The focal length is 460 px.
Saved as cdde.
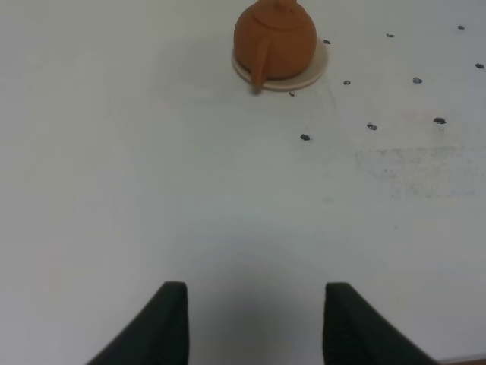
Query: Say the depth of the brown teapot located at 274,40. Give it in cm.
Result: ~44 cm
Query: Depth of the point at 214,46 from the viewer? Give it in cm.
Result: ~53 cm
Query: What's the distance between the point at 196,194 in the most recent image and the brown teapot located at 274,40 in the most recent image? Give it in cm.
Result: ~17 cm
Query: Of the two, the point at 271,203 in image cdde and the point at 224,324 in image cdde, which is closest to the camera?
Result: the point at 224,324 in image cdde
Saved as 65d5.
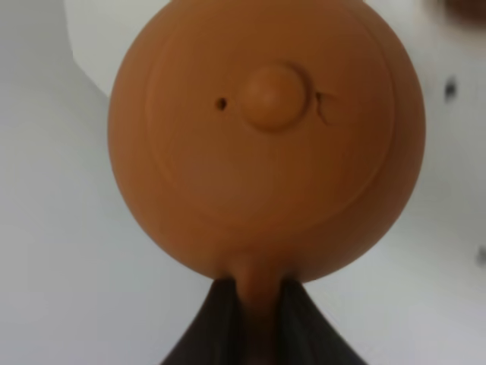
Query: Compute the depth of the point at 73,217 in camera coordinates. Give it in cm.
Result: ~51 cm
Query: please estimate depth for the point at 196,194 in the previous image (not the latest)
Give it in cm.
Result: ~38 cm
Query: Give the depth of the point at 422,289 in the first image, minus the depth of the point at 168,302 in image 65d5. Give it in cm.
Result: -16 cm
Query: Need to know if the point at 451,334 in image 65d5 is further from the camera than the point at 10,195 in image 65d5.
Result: no
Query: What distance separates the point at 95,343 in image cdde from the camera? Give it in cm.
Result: ~30 cm
